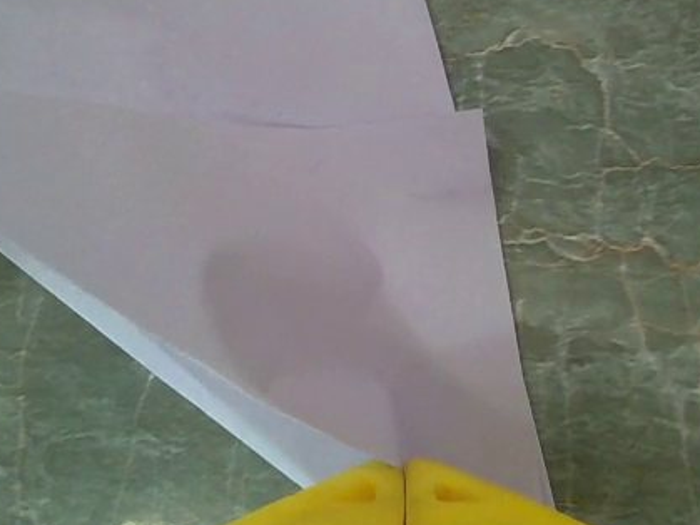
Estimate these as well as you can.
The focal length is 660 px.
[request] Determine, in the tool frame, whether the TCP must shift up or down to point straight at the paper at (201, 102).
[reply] Up
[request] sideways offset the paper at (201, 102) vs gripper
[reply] Left: 4.1 centimetres
